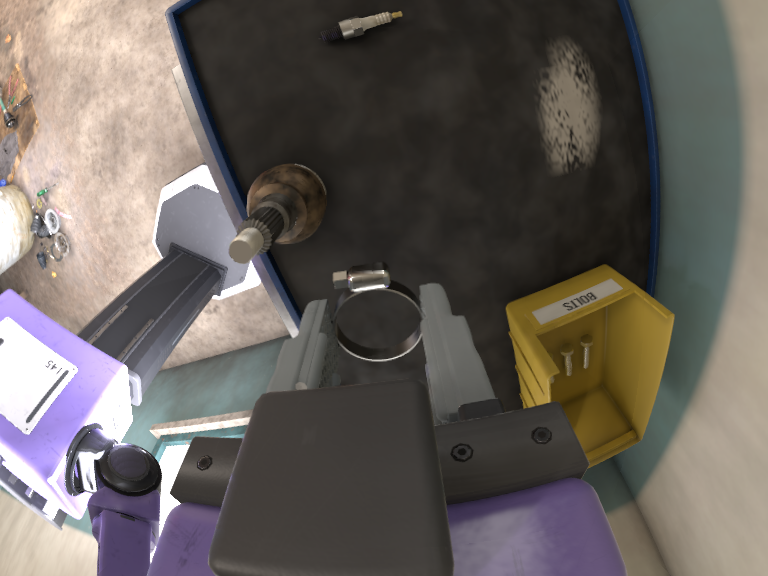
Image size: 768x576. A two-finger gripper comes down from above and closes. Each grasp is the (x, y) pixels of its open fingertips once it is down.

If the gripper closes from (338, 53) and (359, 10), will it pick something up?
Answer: Yes

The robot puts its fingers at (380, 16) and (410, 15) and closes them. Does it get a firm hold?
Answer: No

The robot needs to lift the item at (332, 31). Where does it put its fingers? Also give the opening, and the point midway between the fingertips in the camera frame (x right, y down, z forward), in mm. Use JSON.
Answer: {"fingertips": [[355, 9], [369, 45]], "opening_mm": 39, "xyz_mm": [-18, -224, 223]}

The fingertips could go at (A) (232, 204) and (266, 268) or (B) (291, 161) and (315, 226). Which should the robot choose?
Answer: A

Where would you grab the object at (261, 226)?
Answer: [[223, 200], [301, 251]]

